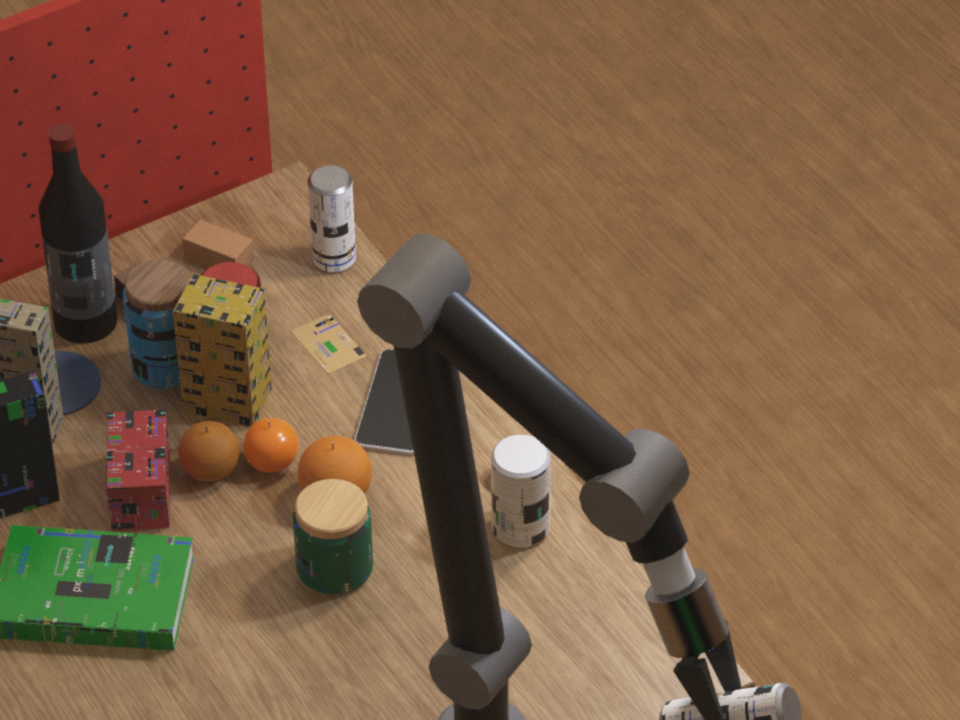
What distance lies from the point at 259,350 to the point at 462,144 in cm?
181.4

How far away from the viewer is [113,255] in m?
4.272

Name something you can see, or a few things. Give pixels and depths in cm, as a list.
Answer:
- box (138, 470): 392.0 cm

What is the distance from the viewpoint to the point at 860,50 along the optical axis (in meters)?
5.948

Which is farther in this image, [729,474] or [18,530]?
[729,474]

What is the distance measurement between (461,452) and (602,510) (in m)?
0.159

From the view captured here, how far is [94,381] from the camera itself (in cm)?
411.4

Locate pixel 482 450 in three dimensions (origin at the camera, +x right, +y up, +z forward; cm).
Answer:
(0.3, -10.4, 403.5)

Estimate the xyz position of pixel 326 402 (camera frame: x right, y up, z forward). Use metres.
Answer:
(-0.179, -0.050, 4.092)

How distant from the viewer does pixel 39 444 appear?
391.2 centimetres

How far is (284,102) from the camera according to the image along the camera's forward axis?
586.9 centimetres

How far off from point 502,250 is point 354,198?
271 millimetres

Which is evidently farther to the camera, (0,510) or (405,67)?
(405,67)

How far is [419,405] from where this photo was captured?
132.08 inches

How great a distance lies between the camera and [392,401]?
408.0 cm

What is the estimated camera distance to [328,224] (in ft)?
13.730

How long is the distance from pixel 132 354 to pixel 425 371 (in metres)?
0.843
